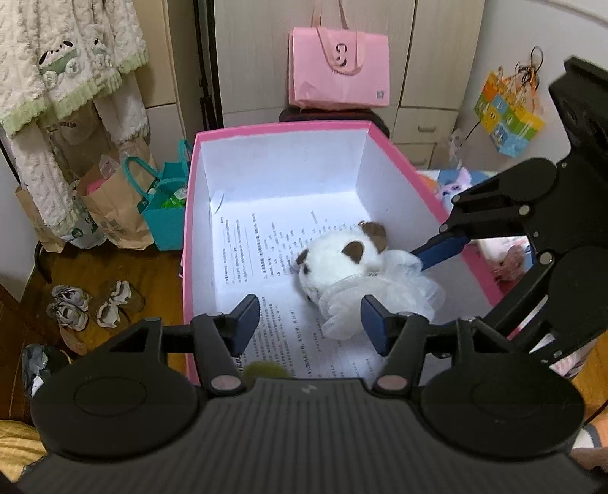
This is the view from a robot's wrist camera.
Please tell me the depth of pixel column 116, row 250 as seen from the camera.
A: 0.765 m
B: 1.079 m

B

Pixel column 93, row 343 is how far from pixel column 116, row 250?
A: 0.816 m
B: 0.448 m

B

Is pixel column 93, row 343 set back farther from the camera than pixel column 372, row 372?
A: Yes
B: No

A

